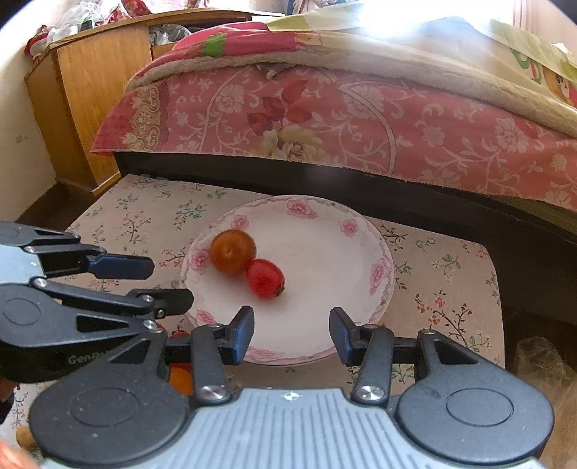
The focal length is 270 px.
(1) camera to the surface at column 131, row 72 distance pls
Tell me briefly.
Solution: The depth is 61.5 centimeters.
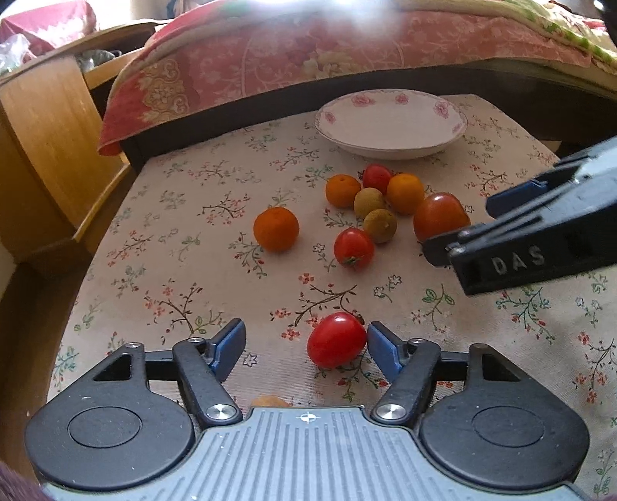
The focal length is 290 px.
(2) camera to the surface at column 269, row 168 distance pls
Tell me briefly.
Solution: The depth is 31.8 centimeters.
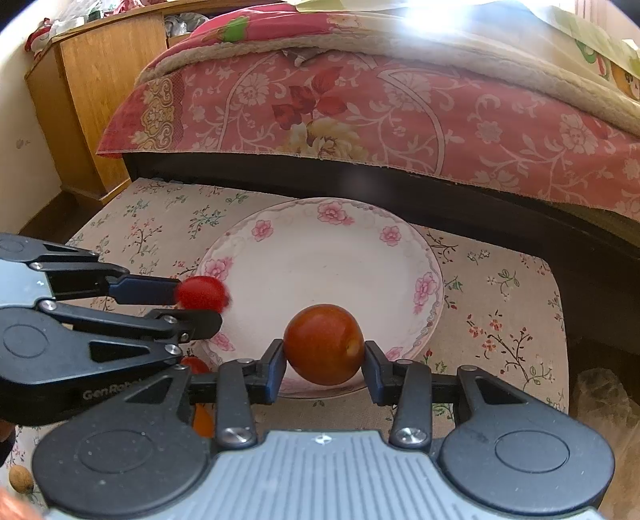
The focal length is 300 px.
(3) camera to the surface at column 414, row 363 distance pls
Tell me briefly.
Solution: The depth is 9.8 centimeters.
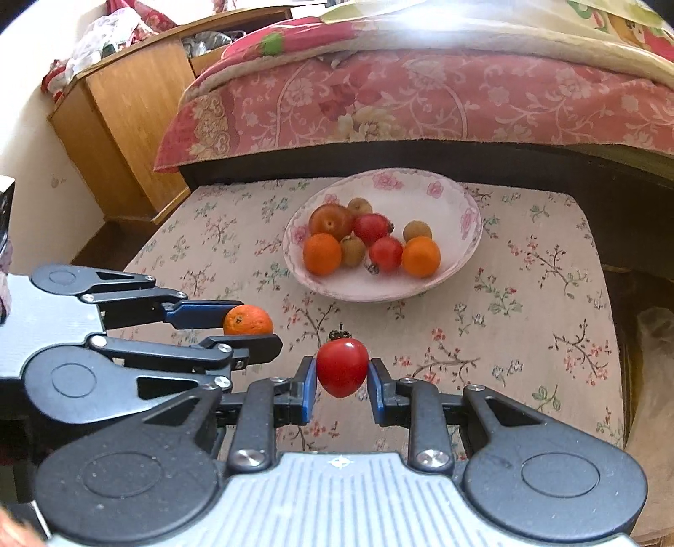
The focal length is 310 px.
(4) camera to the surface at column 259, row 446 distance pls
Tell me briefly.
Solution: The depth is 6.0 centimeters.
